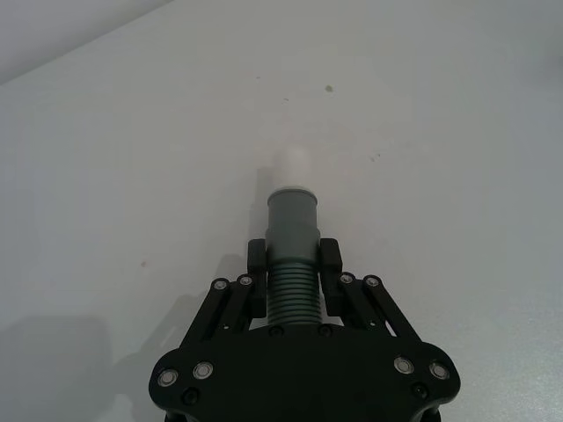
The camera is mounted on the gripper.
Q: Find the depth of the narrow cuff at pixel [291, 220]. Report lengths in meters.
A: about 0.168 meters
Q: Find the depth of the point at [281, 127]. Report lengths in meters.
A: about 0.230 meters
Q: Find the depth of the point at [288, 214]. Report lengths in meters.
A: about 0.170 meters
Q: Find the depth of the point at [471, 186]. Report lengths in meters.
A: about 0.212 meters
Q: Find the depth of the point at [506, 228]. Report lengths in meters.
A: about 0.199 meters
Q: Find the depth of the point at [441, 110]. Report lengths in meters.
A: about 0.244 meters
